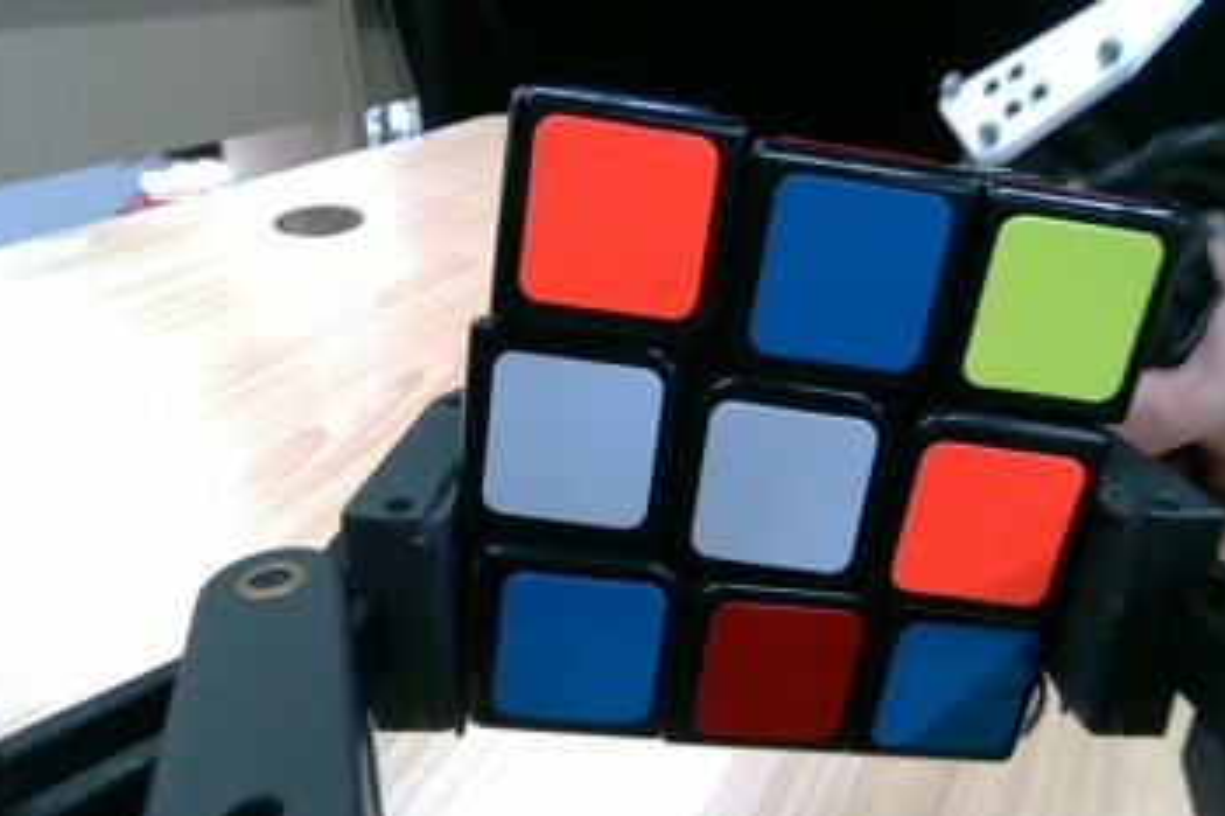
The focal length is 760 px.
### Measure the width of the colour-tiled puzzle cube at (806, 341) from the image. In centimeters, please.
The colour-tiled puzzle cube at (806, 341): about 6.4 centimeters.

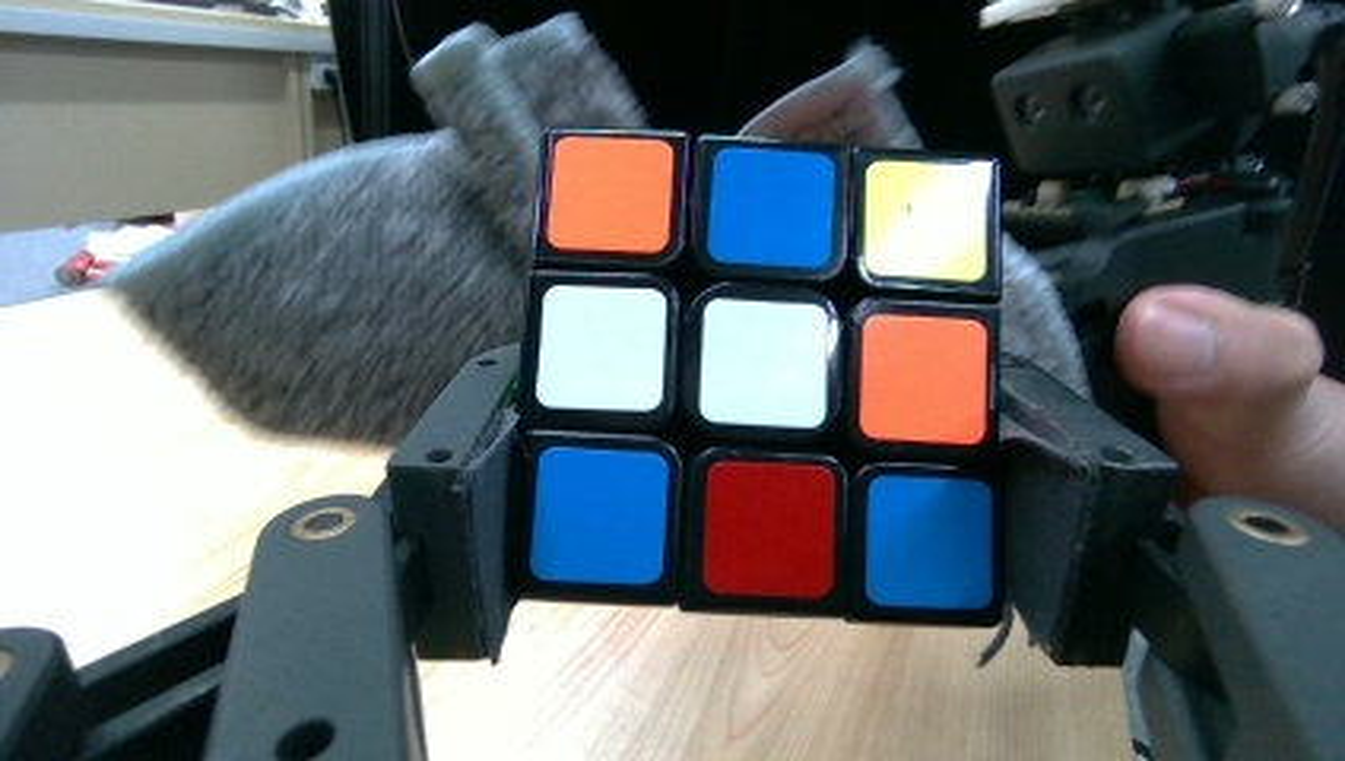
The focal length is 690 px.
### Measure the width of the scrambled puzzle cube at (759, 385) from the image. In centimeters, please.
The scrambled puzzle cube at (759, 385): about 5.7 centimeters.

